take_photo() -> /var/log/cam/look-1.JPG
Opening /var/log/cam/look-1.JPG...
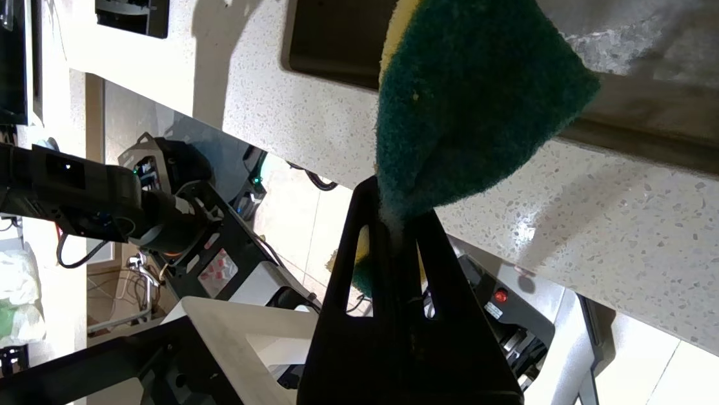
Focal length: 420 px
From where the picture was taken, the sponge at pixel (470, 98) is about 4.2 inches away.
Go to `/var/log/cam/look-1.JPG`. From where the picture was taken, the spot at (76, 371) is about 9.8 inches away.
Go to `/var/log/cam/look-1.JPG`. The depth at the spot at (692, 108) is 16.1 inches.
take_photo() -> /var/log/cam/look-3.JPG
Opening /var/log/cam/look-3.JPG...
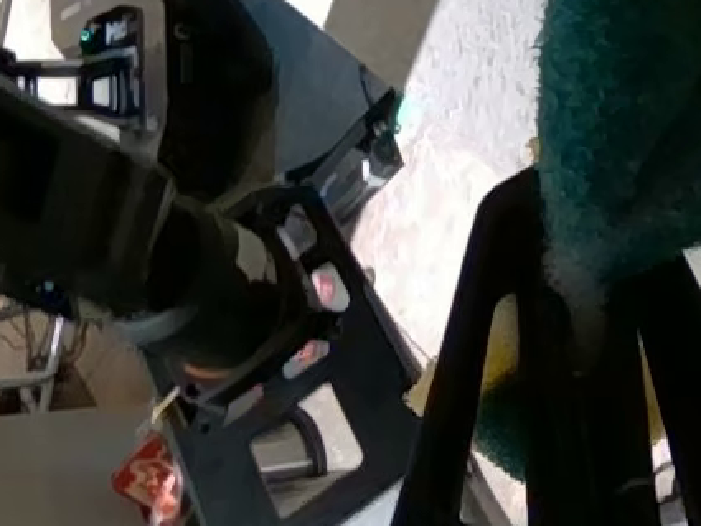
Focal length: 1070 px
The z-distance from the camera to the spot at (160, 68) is 82.2 inches.
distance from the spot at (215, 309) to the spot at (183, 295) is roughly 0.9 inches
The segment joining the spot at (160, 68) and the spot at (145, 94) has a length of 2.6 inches.
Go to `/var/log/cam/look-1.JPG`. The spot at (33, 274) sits 53.5 inches from the camera.
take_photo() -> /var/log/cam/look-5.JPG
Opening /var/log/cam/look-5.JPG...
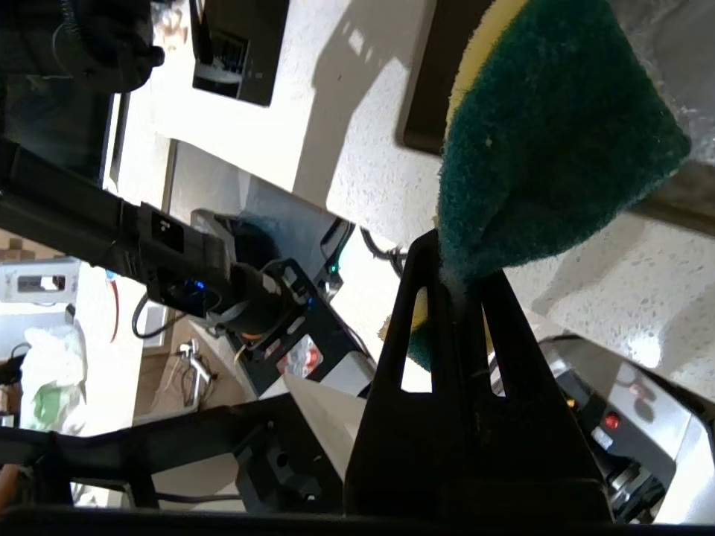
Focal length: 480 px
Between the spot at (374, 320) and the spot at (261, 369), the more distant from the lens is the spot at (374, 320).
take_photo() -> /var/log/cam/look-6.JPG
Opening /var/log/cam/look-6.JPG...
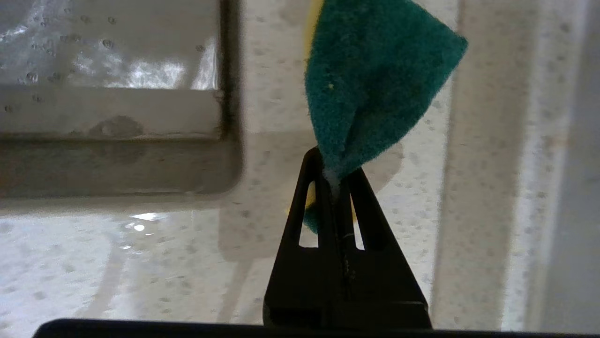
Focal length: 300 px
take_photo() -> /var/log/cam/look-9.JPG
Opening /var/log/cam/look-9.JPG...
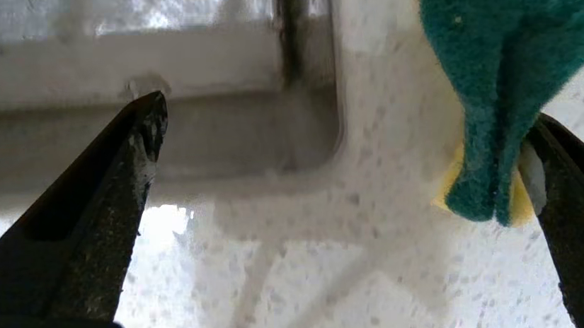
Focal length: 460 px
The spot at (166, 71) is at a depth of 13.4 inches.
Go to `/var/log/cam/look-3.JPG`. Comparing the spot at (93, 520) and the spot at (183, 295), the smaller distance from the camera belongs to the spot at (183, 295).
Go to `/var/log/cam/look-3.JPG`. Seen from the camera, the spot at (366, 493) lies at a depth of 21.8 inches.
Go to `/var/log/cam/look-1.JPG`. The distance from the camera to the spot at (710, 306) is 9.7 inches.
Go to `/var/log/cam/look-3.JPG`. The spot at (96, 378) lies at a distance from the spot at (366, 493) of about 92.5 inches.
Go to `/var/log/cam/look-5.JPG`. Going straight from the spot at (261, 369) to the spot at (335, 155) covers 12.0 inches.
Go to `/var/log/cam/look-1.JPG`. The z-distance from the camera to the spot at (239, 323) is 13.7 inches.
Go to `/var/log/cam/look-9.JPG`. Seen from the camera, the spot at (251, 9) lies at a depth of 13.1 inches.
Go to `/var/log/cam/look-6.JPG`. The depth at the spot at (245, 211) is 5.4 inches.
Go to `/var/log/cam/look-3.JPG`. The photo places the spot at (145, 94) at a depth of 83.6 inches.
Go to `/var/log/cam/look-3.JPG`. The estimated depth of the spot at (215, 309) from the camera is 22.5 inches.
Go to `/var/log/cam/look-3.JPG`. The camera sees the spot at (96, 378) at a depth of 110.4 inches.
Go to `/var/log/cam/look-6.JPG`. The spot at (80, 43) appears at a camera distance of 11.7 inches.
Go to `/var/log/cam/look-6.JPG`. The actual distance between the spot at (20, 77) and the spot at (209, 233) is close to 11.7 inches.
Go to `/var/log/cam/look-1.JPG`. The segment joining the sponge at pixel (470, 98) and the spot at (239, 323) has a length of 12.0 inches.
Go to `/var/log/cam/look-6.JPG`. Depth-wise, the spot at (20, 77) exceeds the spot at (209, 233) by 6.0 inches.
